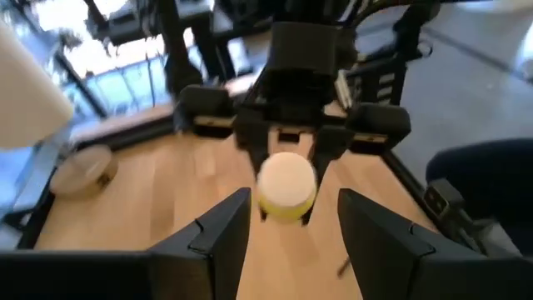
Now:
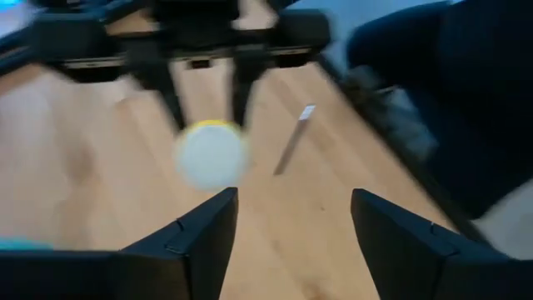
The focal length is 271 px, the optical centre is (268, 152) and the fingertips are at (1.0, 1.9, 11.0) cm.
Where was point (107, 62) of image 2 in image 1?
[223, 121]
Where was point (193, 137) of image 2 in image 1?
[273, 163]
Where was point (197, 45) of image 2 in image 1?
[292, 117]
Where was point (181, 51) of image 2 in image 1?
[277, 123]
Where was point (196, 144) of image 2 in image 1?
[274, 168]
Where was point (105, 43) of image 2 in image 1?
[224, 109]
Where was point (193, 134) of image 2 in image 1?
[274, 160]
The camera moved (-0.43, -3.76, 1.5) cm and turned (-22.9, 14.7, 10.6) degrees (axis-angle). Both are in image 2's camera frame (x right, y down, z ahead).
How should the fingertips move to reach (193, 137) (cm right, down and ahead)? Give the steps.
Match in image 1: (273, 163)
Lens distortion: small
Corrected for the turn = (273, 163) rotated by (22.9, -14.7, -10.6) degrees = (191, 55)
Parallax in y = 55 - 137 = -82 px
Pixels from centre = 55 - 152 = -97 px
Depth = (focal length × move down - pixels from centre × move ahead) / parallax = (271 × (-3.76) - (-97) × 1.5) / (-82) = (-1018.96 - (-145.5)) / (-82) = -873.46 / (-82) = 10.7 cm
Right of the camera = (x - centre x) × depth / focal length = (193 - 268) × 10.7 / 271 = -3.0 cm
Down from the camera = (y - centre y) × depth / focal length = (137 - 152) × 10.7 / 271 = -0.6 cm
Offset = (right, down, depth) - fingertips = (-3.0, -0.6, 10.7) - (1.0, 1.9, 11.0) = (-4.0, -2.5, -0.3) cm
If I closed now, would that point be between the fingertips? no
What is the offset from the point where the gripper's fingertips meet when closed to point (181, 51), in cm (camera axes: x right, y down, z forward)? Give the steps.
Match in image 1: (277, 123)
Lens distortion: small
Corrected for the turn = (277, 123) rotated by (22.9, -14.7, -10.6) degrees = (184, 5)
Parallax in y = 5 - 51 = -46 px
Pixels from centre = 5 - 152 = -147 px
Depth = (focal length × move down - pixels from centre × move ahead) / parallax = (271 × (-3.76) - (-147) × 1.5) / (-46) = (-1018.96 - (-220.5)) / (-46) = -798.46 / (-46) = 17.4 cm
Right of the camera ≈ -5.7 cm
Down from the camera ≈ -6.6 cm
Offset = (right, down, depth) - fingertips = (-5.7, -6.6, 17.4) - (1.0, 1.9, 11.0) = (-6.7, -8.5, 6.4) cm
If I closed now, would that point be between the fingertips? no
